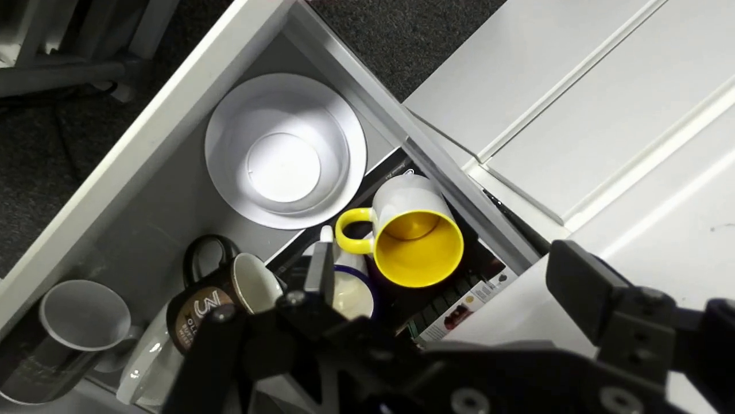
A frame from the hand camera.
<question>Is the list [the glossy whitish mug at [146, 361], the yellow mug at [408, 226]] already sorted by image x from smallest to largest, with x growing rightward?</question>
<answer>Yes.</answer>
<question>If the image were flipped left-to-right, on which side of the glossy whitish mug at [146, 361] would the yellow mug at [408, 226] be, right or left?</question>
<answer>Left.</answer>
